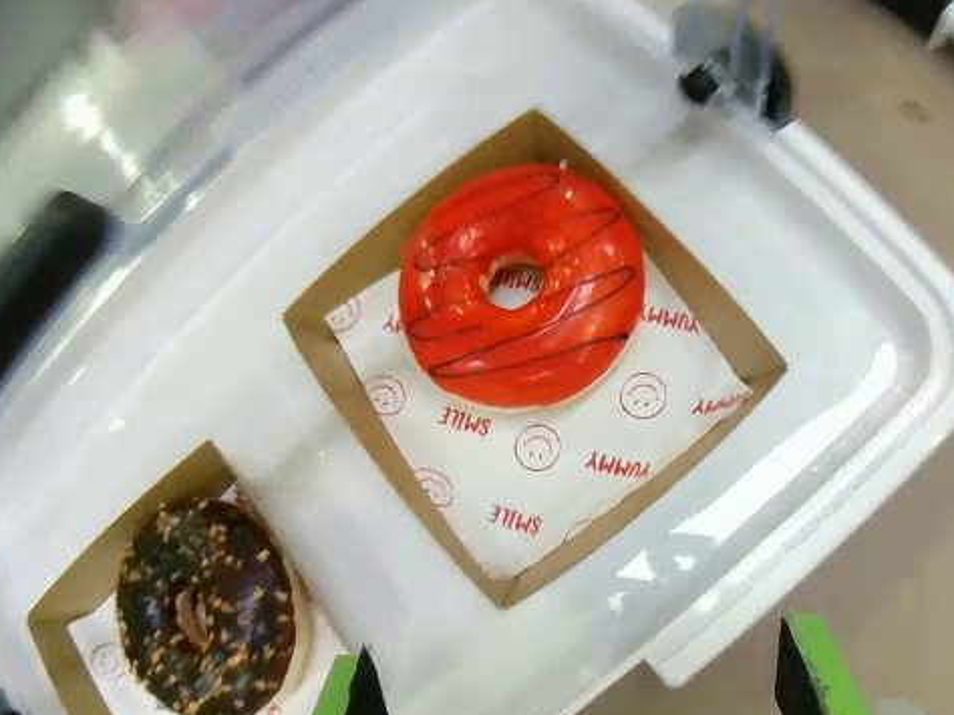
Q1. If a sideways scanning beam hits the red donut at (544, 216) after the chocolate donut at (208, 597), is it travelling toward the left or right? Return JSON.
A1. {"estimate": "right"}

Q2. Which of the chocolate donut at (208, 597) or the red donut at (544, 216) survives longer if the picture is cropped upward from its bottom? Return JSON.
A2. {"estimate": "the red donut"}

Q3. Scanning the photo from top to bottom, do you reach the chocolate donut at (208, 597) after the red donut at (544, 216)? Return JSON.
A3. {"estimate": "yes"}

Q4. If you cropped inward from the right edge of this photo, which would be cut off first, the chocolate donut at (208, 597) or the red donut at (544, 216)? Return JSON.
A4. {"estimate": "the red donut"}

